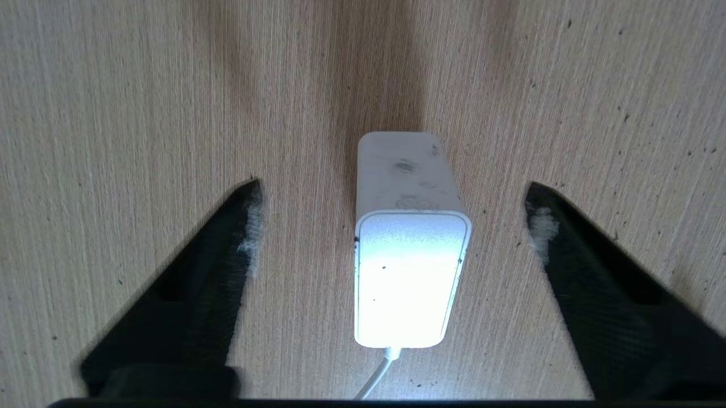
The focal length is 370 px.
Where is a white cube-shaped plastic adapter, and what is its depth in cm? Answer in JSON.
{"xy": [412, 222], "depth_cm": 9.7}
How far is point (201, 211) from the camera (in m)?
0.165
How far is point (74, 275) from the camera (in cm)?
17.5
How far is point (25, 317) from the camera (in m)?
0.182
